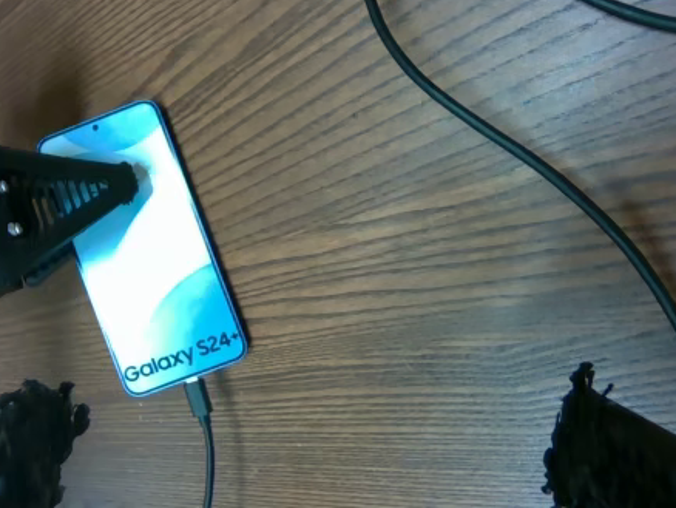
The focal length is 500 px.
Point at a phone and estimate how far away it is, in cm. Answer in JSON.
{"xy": [145, 252], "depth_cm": 28.8}
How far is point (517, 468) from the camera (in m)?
0.229
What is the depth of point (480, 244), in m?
0.219
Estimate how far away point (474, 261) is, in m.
0.221
